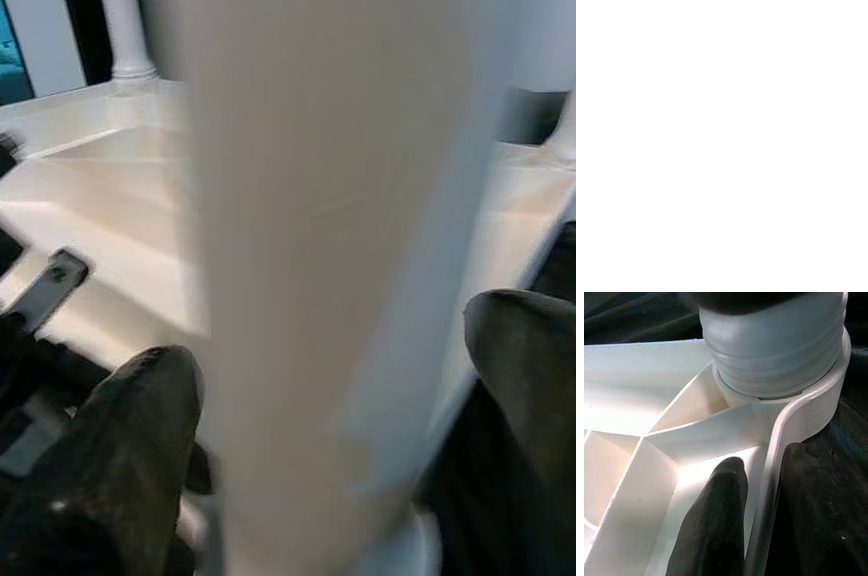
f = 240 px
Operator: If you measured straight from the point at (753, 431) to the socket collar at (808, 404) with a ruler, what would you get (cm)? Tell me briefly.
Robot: Best guess: 3 cm.
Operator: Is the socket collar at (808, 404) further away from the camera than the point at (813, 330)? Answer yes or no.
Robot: yes
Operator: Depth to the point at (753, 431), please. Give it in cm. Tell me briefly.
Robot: Maybe 12 cm.
